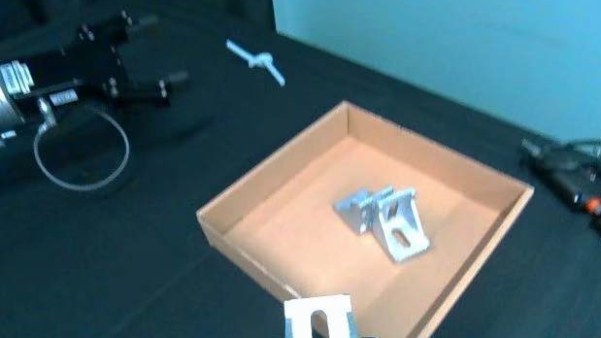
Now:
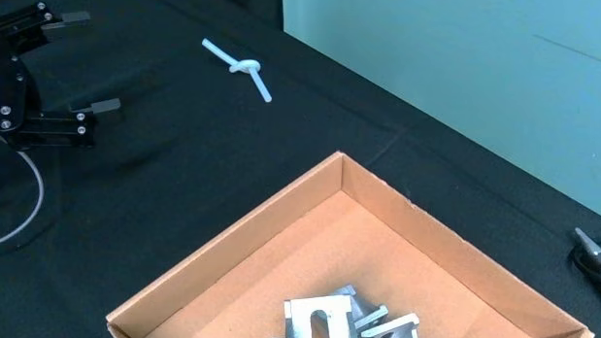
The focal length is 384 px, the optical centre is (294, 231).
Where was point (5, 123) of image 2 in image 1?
[114, 91]
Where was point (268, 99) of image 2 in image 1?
[282, 83]
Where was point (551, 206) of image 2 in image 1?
[505, 132]
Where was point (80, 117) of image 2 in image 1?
[161, 84]
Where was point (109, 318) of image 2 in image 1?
[198, 212]
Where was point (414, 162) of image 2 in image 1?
[400, 113]
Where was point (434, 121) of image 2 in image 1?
[412, 85]
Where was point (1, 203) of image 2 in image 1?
[89, 168]
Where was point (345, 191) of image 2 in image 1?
[351, 136]
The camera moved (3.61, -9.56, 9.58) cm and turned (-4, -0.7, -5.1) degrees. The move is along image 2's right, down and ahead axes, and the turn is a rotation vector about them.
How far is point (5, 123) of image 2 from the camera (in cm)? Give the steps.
Same point in image 1: (114, 91)
Lens distortion: small
With the camera's turn undone = (114, 91) rotated by (4, 0.7, 5.1) degrees = (129, 45)
Parallax in x = 129 - 5 = 124 px
Pixels from centre = 129 - 294 = -165 px
Depth = (focal length * move right - pixels from centre * move ahead) / parallax = (384 * 3.61 - (-165) * 9.58) / 124 = (1386.24 - (-1580.7)) / 124 = 2966.94 / 124 = 23.9 cm
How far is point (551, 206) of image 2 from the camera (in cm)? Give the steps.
Same point in image 1: (505, 132)
Lens distortion: small
With the camera's turn undone = (505, 132) rotated by (4, 0.7, 5.1) degrees = (525, 122)
Parallax in y = 122 - 206 = -84 px
Pixels from centre = 122 - 231 = -109 px
Depth = (focal length * move down - pixels from centre * move ahead) / parallax = (384 * (-9.56) - (-109) * 9.58) / (-84) = (-3671.04 - (-1044.22)) / (-84) = -2626.82 / (-84) = 31.3 cm
